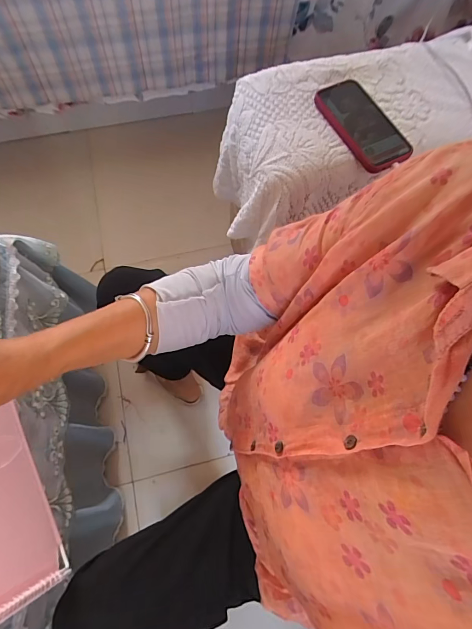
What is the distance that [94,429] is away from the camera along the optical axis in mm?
751

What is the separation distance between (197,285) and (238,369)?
209 millimetres

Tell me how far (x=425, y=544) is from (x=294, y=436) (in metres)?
0.11

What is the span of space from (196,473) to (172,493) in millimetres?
70

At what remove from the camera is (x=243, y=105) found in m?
0.60

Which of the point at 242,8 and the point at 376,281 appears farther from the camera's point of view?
the point at 242,8

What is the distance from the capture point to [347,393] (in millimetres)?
252

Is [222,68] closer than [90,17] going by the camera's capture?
No

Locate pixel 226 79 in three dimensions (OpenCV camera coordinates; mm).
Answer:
(-28, -677, 1022)

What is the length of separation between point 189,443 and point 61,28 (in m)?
1.02

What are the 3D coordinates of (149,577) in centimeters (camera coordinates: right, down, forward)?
(-10.7, 32.4, 43.8)

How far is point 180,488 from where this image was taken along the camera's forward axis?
34.13 inches

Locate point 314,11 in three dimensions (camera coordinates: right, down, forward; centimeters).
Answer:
(21.2, -81.5, 95.5)

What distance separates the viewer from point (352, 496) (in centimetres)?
22.4

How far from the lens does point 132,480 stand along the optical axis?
861 mm

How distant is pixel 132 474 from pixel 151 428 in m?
0.11

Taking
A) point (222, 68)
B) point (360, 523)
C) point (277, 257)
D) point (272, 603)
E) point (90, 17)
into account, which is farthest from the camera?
point (222, 68)

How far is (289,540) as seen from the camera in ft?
0.84

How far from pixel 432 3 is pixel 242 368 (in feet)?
3.76

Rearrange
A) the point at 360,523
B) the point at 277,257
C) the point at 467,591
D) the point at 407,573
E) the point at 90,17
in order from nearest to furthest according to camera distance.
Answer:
the point at 467,591
the point at 407,573
the point at 360,523
the point at 277,257
the point at 90,17

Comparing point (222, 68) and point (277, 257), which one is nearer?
point (277, 257)

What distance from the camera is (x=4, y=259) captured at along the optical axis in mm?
610

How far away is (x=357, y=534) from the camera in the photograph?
217 millimetres
